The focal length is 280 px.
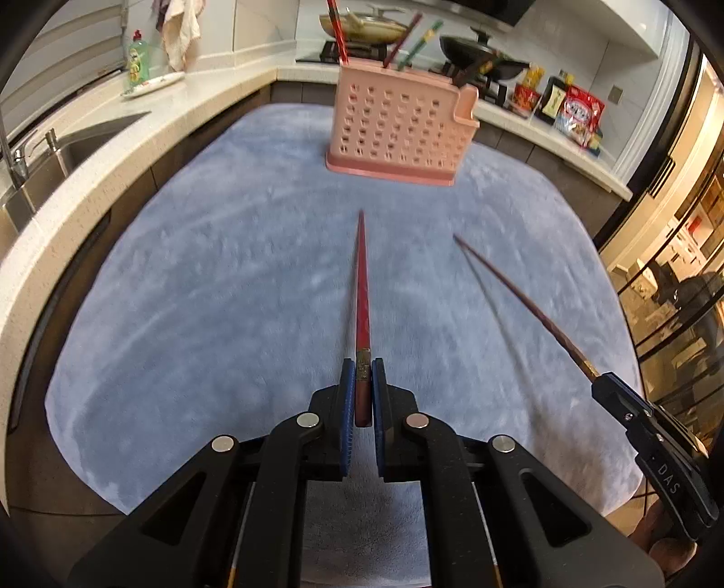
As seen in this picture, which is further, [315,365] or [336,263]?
[336,263]

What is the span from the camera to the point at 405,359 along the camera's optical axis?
0.678ft

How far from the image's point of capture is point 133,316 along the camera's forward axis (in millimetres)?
177

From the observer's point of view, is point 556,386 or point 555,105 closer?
point 556,386

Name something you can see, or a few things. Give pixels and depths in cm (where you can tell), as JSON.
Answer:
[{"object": "sink", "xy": [86, 136]}, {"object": "blue mat", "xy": [190, 317], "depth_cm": 19.1}, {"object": "red chopstick", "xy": [362, 294]}, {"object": "pink holder", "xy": [398, 131], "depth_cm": 29.3}]

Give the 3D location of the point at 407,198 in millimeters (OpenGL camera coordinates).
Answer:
(55, 117, -327)

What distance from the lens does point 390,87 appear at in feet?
0.795

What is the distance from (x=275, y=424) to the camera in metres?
0.162

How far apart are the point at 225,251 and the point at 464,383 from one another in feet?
0.775

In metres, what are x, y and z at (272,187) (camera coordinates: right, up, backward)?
(-0.105, 0.122, -0.294)

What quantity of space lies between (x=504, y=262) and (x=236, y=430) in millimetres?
314

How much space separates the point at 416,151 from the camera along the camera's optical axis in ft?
1.059

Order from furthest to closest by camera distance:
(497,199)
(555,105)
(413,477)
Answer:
(555,105), (497,199), (413,477)

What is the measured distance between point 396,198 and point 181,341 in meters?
0.275

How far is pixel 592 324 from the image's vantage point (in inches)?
10.73

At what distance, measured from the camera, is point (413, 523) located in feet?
0.448

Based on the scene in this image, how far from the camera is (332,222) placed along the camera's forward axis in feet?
0.905

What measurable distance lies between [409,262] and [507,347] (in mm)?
124
